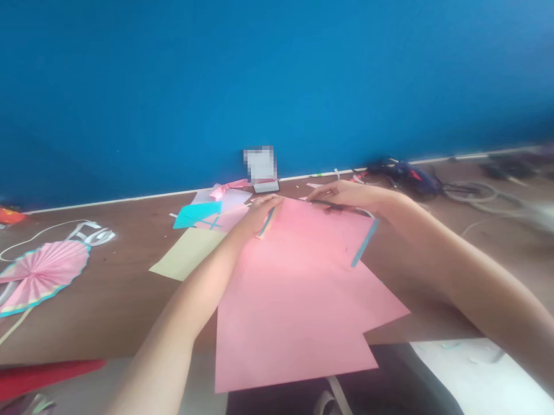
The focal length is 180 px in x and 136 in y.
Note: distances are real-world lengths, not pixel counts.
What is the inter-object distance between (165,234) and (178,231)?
36 mm

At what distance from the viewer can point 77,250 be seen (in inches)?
17.36

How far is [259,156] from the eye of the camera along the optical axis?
1.673 feet

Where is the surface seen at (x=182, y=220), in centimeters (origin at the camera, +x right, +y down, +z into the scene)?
(-26.0, 4.7, 48.6)

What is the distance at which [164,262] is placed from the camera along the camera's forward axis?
39.3 cm

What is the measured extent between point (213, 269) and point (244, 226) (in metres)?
0.12

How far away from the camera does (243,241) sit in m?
0.39

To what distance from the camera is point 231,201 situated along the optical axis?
0.53 meters

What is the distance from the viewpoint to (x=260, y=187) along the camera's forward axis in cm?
52.6

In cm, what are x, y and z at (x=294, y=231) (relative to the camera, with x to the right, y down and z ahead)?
(3.8, 7.0, 40.3)

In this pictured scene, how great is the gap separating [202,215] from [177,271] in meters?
0.19

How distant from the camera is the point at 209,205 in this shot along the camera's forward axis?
524 mm

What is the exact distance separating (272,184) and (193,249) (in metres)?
0.30

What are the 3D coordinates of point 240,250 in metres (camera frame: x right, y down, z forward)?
(-0.080, 0.121, 0.385)

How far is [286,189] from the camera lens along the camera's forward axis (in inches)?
20.99

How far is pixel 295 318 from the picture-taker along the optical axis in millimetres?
283

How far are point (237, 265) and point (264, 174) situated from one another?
32.9 cm

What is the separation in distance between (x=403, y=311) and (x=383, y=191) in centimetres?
24.2
